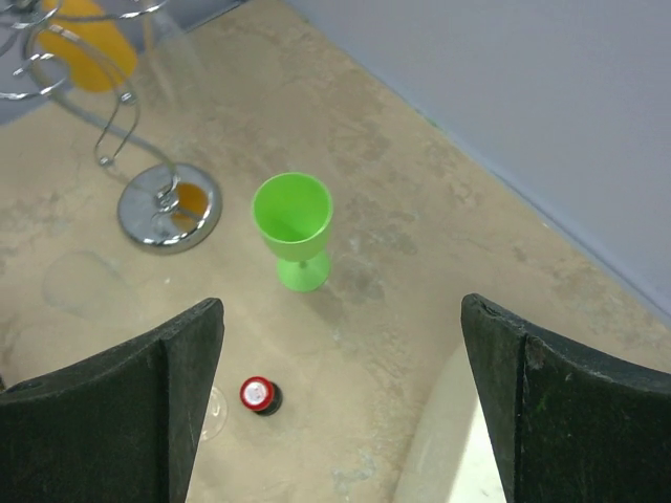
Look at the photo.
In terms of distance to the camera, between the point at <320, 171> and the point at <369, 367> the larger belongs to the point at <320, 171>.
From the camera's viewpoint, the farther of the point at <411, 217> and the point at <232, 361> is the point at <411, 217>.
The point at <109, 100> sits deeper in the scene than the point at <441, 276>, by 122 mm.
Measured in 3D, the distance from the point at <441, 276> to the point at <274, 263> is 235 mm.
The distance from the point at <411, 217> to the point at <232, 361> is 322 mm.
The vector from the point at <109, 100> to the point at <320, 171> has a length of 392 mm.
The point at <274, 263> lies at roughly 579 mm from the camera.
